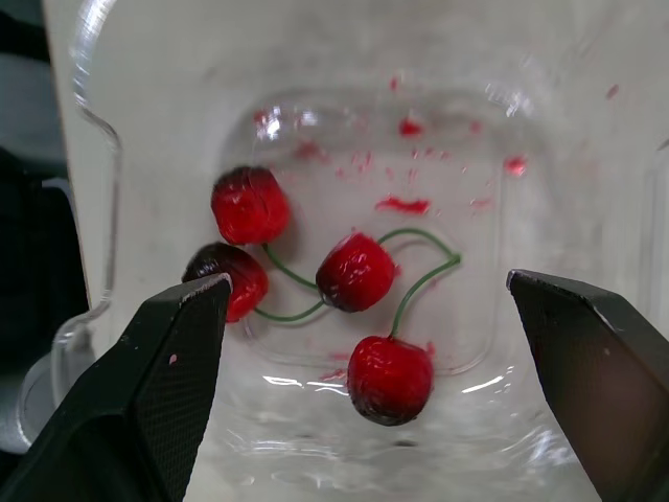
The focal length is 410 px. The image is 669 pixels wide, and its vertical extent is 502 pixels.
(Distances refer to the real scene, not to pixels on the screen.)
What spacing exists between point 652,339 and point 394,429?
0.103 meters

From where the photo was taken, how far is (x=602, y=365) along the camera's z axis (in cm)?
6.7

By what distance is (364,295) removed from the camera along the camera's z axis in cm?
14.5

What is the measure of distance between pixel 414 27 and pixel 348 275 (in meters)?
0.095

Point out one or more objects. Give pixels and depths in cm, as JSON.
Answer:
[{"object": "green stem", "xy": [428, 278], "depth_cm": 15.3}]

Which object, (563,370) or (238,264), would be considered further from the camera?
(238,264)

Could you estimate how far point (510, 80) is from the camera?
0.486ft

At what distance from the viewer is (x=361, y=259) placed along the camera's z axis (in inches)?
5.66

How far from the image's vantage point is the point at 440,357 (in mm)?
153

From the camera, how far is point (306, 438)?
156 mm

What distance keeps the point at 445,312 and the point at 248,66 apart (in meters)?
0.121

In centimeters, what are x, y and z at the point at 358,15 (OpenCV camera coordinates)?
(0.8, -8.9, 15.3)

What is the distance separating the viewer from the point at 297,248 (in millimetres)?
160

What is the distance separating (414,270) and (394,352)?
32 millimetres

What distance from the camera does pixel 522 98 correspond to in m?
0.148

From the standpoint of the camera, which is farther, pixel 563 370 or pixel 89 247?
pixel 89 247

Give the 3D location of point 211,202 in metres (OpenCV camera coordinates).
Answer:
(-0.047, -0.018, 0.156)
